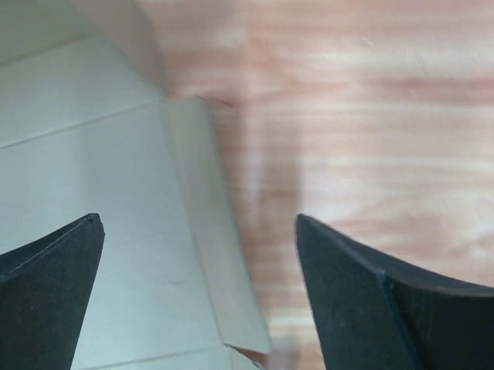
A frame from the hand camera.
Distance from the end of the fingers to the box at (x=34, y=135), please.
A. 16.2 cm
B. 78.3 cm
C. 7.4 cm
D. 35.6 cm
A. 16.2 cm
